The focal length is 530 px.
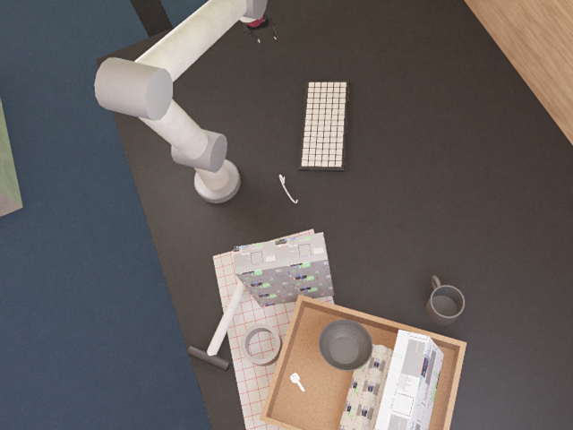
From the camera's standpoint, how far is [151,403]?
6.799 ft

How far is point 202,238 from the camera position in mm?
1461

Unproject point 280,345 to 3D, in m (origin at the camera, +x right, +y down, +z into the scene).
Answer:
(-0.014, 0.317, 1.284)

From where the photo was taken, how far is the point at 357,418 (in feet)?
3.777

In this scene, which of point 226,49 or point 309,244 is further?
point 226,49

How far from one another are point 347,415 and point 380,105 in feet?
2.841

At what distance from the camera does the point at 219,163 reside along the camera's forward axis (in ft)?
4.425

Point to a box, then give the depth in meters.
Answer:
(285, 269), 1.097 meters

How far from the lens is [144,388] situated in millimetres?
2099

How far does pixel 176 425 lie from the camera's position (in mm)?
2028

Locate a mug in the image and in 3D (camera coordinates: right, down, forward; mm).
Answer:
(444, 303), at (391, 218, 1307)

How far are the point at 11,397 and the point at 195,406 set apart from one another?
2.550 ft

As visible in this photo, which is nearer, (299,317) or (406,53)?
(299,317)

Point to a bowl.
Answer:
(346,345)

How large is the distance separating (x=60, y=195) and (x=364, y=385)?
186.9cm

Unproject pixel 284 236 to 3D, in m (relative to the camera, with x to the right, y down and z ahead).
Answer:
(-0.006, 0.059, 1.432)

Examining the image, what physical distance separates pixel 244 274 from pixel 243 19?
0.690 meters

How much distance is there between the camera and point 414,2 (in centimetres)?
168.2

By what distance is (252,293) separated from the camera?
4.047 feet

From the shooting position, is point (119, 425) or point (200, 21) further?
point (119, 425)
